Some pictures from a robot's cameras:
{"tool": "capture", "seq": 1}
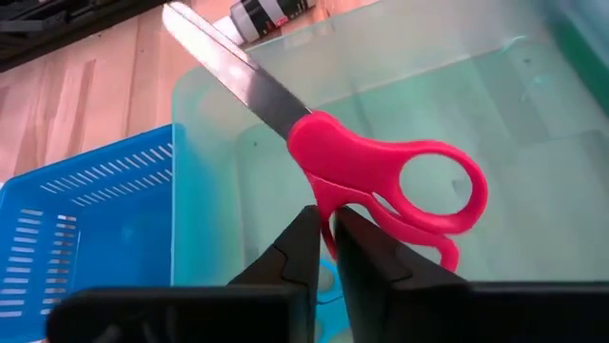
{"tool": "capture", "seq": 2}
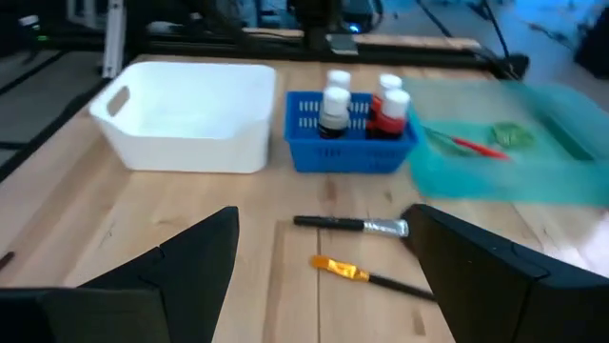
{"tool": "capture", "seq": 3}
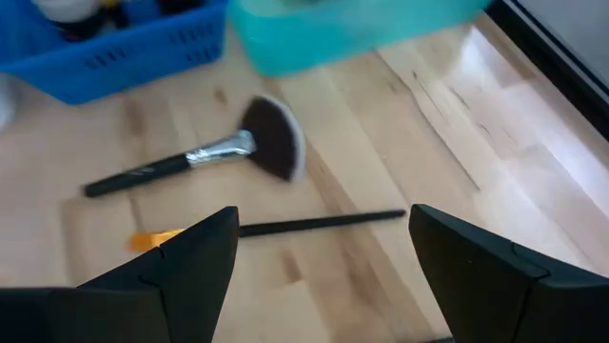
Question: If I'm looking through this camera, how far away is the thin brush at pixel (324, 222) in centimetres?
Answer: 20.8

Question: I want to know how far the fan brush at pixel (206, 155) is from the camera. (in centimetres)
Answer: 21.9

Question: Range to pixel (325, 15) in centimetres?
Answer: 21.2

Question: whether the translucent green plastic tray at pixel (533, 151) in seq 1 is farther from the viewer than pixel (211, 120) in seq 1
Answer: No

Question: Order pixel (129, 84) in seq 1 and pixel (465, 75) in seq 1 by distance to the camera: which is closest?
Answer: pixel (465, 75) in seq 1

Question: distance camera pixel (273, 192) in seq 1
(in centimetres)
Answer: 22.2

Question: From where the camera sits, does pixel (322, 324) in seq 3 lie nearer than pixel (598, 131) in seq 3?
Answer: Yes

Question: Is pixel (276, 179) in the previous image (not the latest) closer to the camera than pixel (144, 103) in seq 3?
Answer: No

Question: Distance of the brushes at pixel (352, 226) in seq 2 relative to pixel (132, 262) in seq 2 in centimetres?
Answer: 26.8

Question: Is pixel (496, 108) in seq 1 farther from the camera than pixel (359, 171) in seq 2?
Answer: No

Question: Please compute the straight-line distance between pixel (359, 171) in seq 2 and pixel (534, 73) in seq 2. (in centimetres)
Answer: 303.4

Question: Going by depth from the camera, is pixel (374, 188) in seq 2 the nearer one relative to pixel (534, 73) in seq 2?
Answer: Yes

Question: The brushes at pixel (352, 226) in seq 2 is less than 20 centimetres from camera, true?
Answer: No

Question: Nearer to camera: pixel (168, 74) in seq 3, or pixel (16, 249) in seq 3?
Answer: pixel (16, 249) in seq 3

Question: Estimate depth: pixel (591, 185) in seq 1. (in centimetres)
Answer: 16.7

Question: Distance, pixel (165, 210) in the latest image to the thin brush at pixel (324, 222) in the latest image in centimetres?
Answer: 10.8

